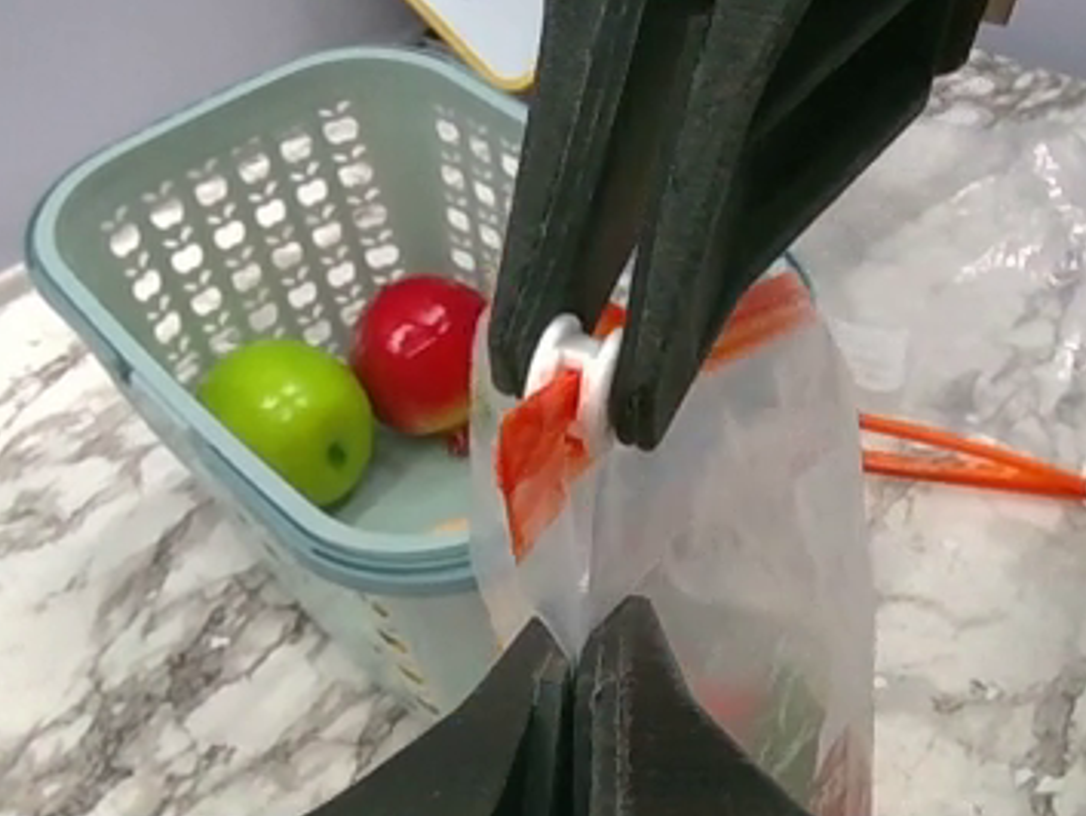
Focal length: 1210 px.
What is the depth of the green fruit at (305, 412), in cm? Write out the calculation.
True size ≈ 7.7 cm
Opposite edges: (237, 351), (366, 468)
Size in the image = √((366 − 237)² + (468 − 351)²) = 174 px
Depth = focal length × true size / size in the image = 1210 × 7.7 / 174 = 53.5 cm
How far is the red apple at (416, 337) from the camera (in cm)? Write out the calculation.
True size ≈ 7.2 cm
Opposite edges: (404, 430), (425, 278)
Size in the image = √((425 − 404)² + (430 − 278)²) = 153 px
Depth = focal length × true size / size in the image = 1210 × 7.2 / 153 = 56.9 cm
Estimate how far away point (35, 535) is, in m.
0.581
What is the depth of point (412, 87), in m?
0.544
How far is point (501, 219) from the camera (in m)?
0.575
